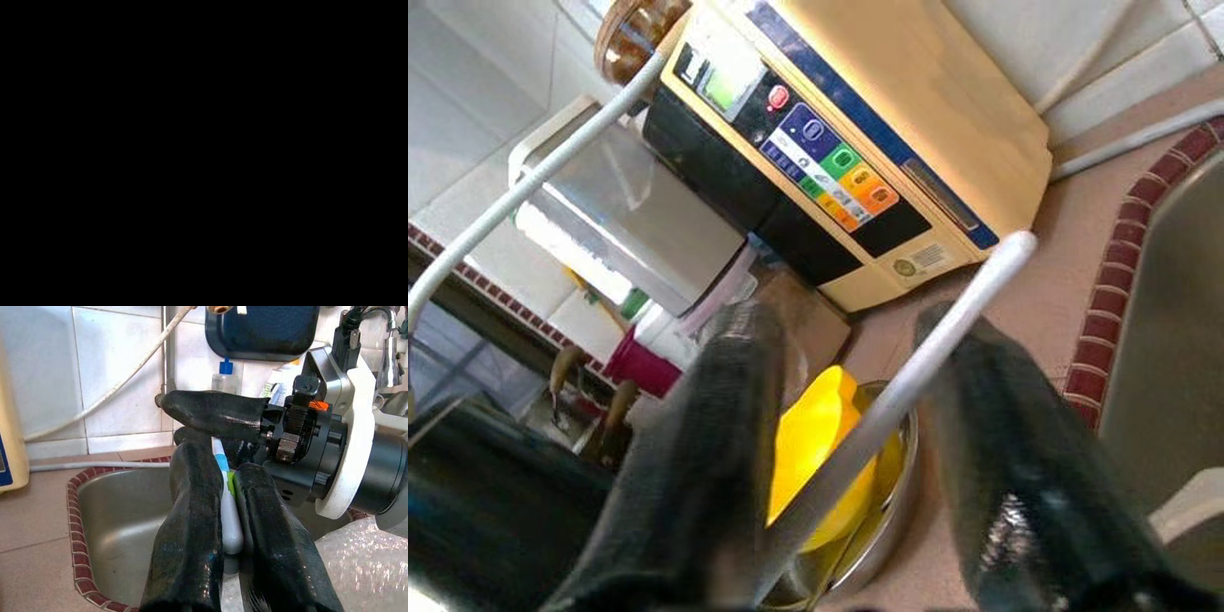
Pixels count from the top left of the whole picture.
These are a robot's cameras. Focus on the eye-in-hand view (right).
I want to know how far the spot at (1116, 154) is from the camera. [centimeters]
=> 36.8 cm
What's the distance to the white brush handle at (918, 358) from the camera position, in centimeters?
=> 8.0 cm
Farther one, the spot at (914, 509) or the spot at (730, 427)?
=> the spot at (914, 509)
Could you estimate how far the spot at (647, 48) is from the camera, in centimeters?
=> 44.7 cm
